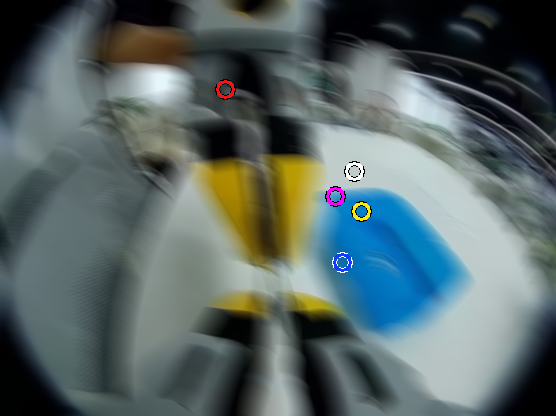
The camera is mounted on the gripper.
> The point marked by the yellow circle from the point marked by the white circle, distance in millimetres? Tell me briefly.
Estimated: 200 mm.
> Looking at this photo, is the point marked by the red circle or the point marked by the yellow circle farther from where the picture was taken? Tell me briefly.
The point marked by the yellow circle is the more distant one.
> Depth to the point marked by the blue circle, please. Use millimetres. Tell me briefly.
About 194 mm.
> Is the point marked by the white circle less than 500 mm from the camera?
yes
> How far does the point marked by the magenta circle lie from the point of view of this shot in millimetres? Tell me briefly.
Approximately 215 mm.
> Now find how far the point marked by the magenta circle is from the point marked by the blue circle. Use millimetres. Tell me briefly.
Estimated: 79 mm.
